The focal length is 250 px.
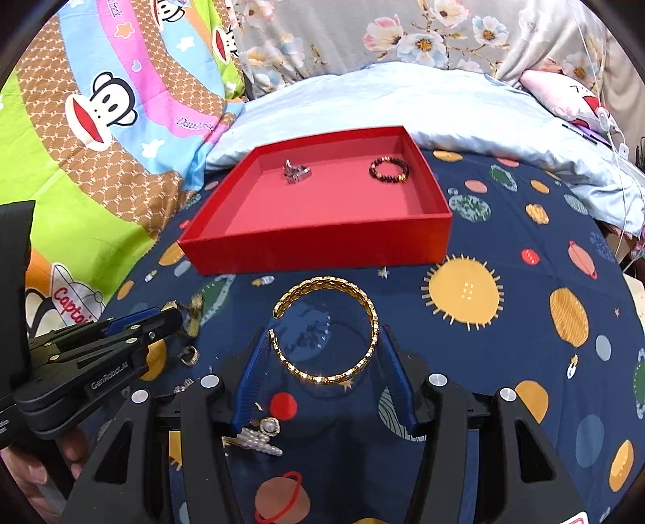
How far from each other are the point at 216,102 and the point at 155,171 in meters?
0.324

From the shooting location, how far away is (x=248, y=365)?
0.288 ft

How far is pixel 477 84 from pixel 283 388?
1132mm

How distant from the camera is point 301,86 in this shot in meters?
0.807

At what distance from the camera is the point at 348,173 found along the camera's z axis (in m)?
0.327

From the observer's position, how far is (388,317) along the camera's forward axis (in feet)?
0.575

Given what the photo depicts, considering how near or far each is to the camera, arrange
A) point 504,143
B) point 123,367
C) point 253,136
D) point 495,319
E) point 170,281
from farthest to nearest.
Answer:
point 253,136 → point 504,143 → point 170,281 → point 495,319 → point 123,367

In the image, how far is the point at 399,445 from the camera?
0.116 metres

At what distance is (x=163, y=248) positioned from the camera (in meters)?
0.312

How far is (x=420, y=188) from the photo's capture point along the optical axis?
0.834 ft

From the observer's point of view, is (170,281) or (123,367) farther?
(170,281)

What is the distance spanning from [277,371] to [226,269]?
0.116m

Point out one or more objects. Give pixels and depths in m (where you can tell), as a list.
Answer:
- silver watch [297, 171]: 0.345 m
- red tray [322, 245]: 0.194 m
- dark bead bracelet [389, 169]
- gold cuff bracelet [326, 327]

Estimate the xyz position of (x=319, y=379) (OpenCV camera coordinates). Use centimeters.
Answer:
(-0.2, 5.3, 11.4)

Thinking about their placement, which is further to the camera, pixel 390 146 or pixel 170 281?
pixel 390 146

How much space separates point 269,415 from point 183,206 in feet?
1.315

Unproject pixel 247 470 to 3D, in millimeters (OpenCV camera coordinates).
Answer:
(-49, 128, 118)

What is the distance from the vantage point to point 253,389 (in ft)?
0.284
